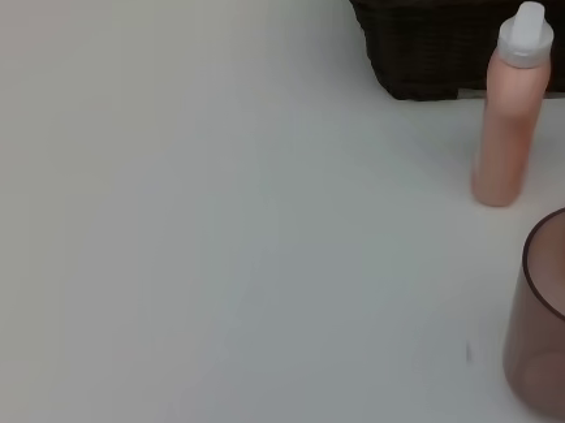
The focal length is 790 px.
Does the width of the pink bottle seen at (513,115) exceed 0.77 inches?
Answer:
Yes.
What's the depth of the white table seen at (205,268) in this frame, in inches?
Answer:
Approximately 18 inches.
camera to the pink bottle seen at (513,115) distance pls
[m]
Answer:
Approximately 0.43 meters.
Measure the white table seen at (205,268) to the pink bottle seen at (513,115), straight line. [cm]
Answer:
Approximately 19 centimeters.
